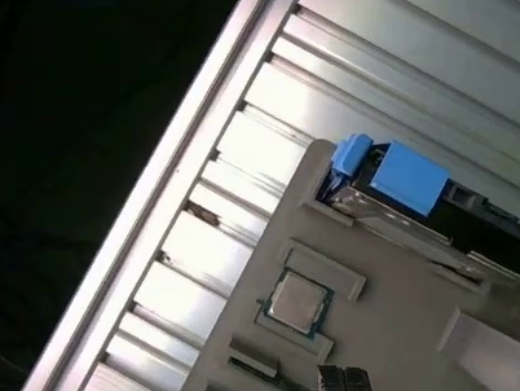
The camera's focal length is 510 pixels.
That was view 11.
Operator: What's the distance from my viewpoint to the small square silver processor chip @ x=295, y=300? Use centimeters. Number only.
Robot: 34.0
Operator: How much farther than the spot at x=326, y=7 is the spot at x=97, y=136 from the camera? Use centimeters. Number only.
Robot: 85.0
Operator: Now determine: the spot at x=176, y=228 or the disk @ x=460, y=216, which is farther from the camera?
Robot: spot at x=176, y=228
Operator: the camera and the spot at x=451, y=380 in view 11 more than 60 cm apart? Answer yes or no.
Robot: no
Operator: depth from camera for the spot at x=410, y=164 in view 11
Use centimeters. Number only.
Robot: 19.6
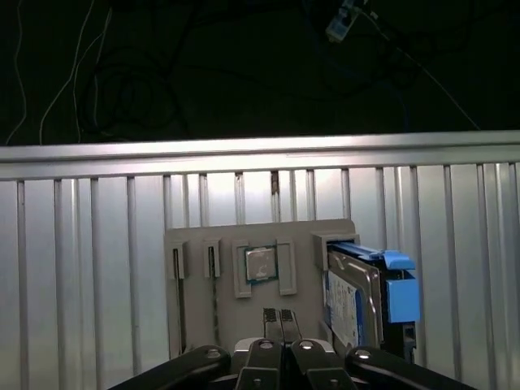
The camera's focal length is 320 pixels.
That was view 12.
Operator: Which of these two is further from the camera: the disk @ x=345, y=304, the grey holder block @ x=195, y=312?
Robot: grey holder block
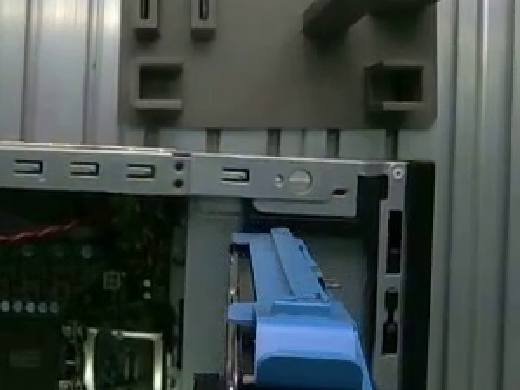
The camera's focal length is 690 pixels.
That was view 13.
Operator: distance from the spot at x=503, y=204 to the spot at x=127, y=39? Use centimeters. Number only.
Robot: 27.6
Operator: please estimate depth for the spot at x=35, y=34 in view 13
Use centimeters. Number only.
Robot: 43.4
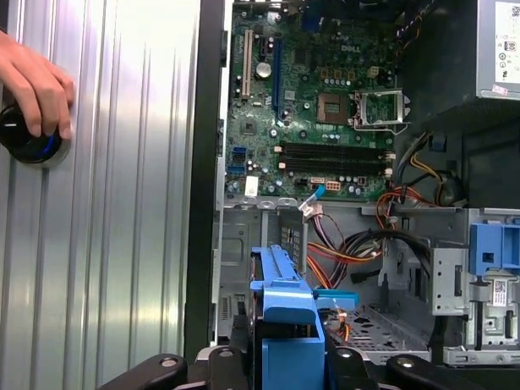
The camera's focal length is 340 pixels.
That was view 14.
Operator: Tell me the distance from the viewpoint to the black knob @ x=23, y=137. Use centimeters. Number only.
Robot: 37.8
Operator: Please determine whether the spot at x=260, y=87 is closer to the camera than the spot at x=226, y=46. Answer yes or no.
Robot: no
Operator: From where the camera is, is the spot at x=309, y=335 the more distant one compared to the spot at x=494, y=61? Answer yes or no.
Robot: no
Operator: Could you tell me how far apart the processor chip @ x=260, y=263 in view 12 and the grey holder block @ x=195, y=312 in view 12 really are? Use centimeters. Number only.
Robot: 8.8
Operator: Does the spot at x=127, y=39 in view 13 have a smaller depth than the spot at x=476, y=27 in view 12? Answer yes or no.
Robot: yes
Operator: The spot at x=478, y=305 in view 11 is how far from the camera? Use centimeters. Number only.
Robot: 33.9
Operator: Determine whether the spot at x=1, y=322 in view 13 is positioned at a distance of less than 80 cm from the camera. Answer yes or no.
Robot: yes
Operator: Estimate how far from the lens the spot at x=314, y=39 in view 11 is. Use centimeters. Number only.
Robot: 36.3
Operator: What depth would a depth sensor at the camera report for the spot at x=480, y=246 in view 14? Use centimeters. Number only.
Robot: 29.3
